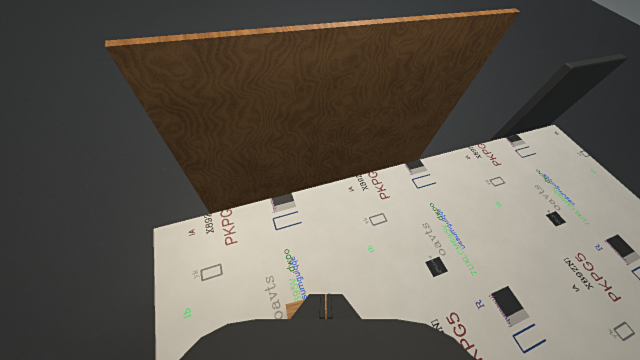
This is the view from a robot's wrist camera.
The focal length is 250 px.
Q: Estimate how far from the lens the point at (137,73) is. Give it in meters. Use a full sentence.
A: Relative to the camera, the point at (137,73) sits at a depth of 0.501 meters.
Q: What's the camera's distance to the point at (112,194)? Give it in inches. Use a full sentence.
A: The point at (112,194) lies at roughly 44.3 inches from the camera.
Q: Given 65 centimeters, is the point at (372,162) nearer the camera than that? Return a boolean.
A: false
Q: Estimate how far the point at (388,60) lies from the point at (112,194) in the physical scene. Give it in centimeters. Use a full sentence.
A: The vector from the point at (112,194) to the point at (388,60) has a length of 126.7 centimeters.
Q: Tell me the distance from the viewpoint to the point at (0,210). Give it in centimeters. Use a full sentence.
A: Relative to the camera, the point at (0,210) sits at a depth of 104.0 centimeters.
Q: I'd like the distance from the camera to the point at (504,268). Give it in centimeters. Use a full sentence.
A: Relative to the camera, the point at (504,268) sits at a depth of 45.1 centimeters.
